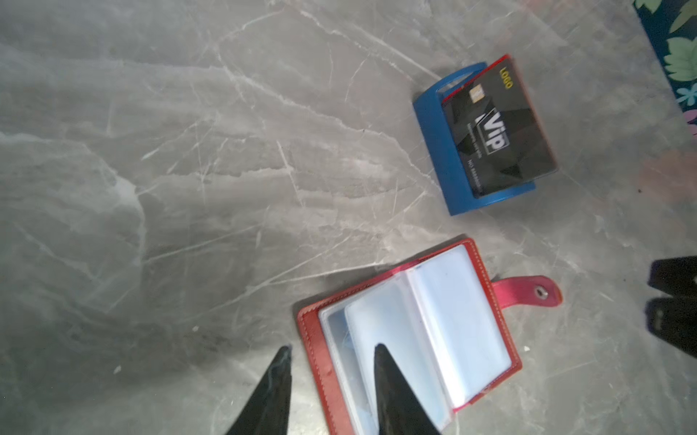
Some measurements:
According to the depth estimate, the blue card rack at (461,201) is 8.1 inches from the camera.
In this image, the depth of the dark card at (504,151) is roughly 7.4 inches.
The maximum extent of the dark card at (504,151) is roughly 3.4 inches.
